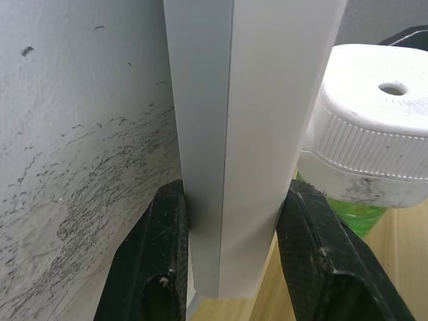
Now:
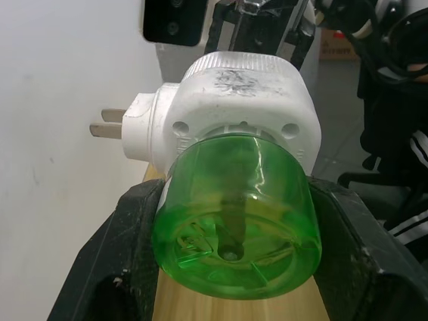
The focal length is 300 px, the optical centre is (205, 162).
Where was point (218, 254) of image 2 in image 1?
moved
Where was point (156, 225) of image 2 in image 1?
on the gripper
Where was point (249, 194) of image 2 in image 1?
moved
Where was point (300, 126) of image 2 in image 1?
moved
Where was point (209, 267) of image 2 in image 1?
moved
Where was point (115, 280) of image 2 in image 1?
on the gripper
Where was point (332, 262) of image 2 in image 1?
on the gripper
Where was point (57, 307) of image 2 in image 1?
on the gripper
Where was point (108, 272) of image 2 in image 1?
on the gripper
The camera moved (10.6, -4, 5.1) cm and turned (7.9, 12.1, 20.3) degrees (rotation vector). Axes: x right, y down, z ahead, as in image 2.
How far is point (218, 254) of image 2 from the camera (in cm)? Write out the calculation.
Match in image 1: it moved, so can't triangulate
Estimated depth ~ 7.7 cm
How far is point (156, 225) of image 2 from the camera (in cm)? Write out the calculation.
Match in image 1: it moves with the camera, so can't triangulate
Estimated depth ~ 7.4 cm
